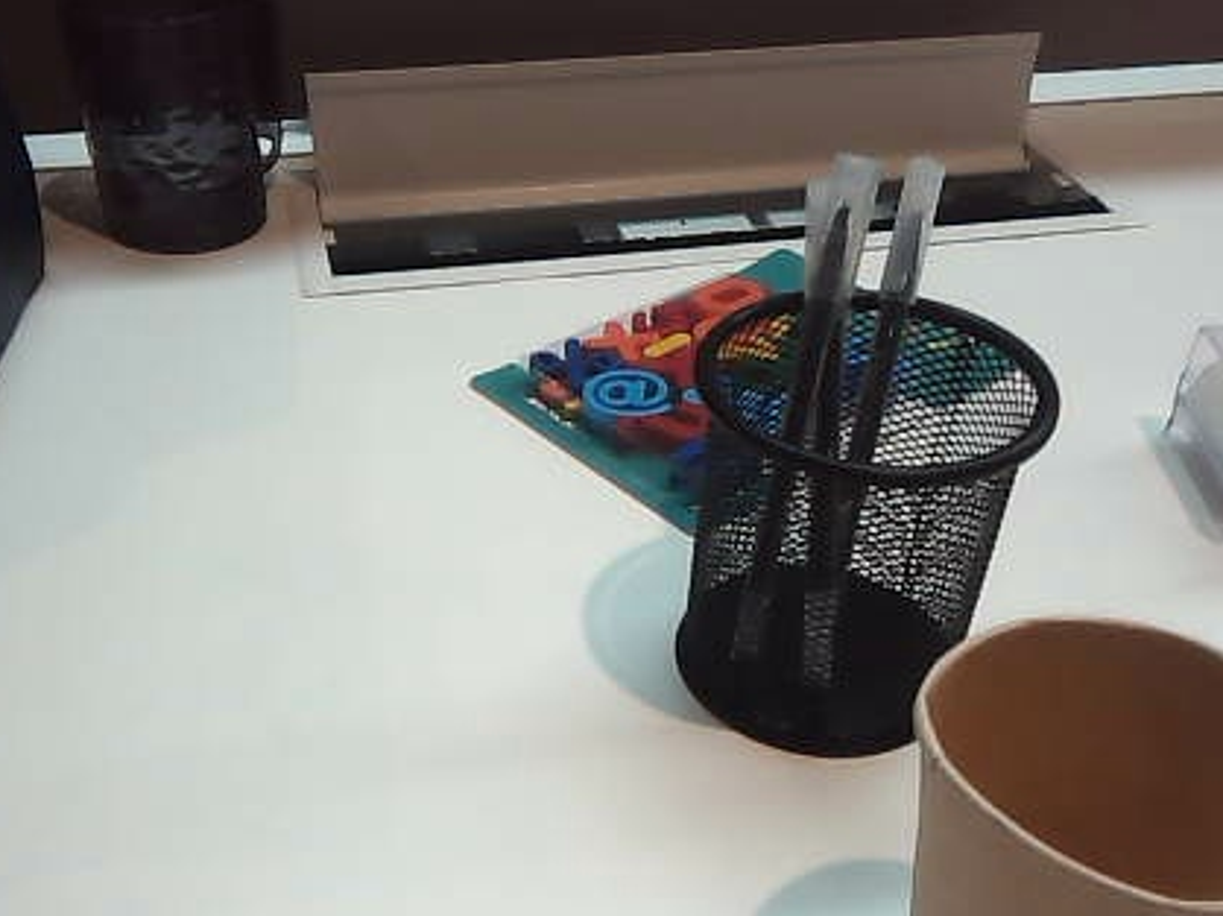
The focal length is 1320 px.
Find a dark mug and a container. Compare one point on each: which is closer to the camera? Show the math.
Dark mug: at (177, 106), depth ≈ 56.5 cm
Container: at (870, 539), depth ≈ 32.1 cm
Depths: 32.1 < 56.5
Answer: container
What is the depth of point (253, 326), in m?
0.552
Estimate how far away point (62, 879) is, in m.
0.335
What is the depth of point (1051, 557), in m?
0.438
